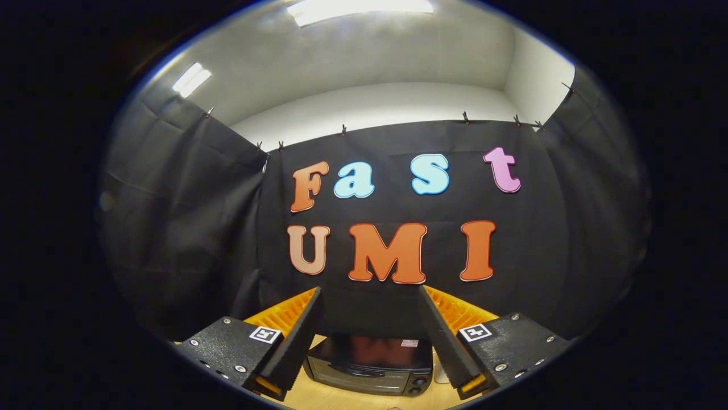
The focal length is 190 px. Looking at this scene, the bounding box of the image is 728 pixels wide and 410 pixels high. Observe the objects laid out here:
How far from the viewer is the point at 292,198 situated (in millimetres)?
1032

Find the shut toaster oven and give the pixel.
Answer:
(368,364)

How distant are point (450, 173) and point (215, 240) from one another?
126.9 cm

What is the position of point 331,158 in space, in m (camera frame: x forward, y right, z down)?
(1.040, -0.227, -0.368)

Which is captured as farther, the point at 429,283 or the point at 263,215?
the point at 263,215

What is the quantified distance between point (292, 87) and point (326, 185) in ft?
7.510

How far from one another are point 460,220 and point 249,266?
1.175 meters

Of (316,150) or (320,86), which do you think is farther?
(320,86)

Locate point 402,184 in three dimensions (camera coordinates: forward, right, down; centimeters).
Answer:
(85.5, 15.2, -15.2)

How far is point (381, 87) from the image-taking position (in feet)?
6.504

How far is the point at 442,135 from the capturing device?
87.1 cm

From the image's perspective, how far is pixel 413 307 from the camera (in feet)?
2.229

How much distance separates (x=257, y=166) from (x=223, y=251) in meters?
0.759

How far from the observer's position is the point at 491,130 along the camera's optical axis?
2.608ft

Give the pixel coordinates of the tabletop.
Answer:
[364, 401]

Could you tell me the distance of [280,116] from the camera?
2279 mm

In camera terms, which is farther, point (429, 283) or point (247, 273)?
point (247, 273)

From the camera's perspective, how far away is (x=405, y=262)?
0.747 m

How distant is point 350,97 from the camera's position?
2.039 metres
